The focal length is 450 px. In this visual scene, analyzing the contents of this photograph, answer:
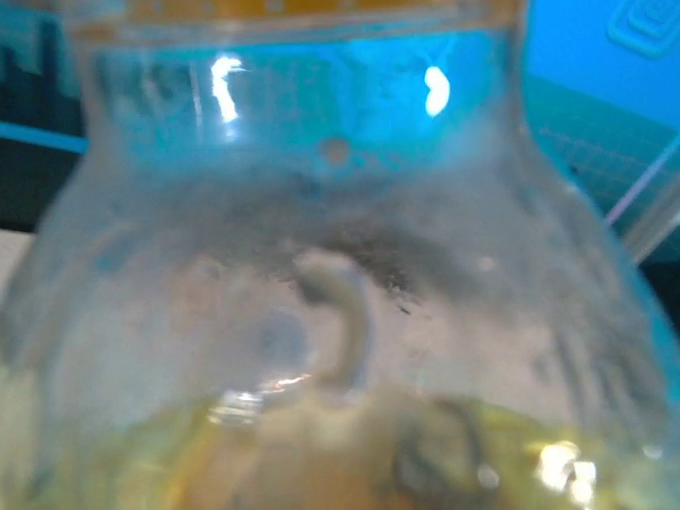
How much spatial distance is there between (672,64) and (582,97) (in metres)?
0.132

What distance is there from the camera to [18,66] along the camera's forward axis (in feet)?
1.606

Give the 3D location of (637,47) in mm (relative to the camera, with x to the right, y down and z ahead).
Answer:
(413, -288, 615)

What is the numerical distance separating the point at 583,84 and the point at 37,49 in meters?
0.702

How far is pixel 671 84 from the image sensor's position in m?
0.662

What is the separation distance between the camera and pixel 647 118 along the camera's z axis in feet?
2.278

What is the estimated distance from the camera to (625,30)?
0.597m

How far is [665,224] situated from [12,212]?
1058 mm

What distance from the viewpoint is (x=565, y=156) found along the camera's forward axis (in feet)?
2.349

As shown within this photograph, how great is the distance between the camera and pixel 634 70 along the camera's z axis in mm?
638

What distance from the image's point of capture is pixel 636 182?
0.779 metres

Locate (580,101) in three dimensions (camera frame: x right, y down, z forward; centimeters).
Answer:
(35.5, -22.7, 65.6)

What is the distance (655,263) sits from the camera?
2.709 feet

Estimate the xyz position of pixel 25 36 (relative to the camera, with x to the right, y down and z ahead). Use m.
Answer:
(-0.339, -0.236, 0.472)

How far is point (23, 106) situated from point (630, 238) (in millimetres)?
999

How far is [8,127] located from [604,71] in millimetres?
790

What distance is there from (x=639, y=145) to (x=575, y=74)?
0.663 feet

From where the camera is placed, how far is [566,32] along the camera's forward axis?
1.919 feet
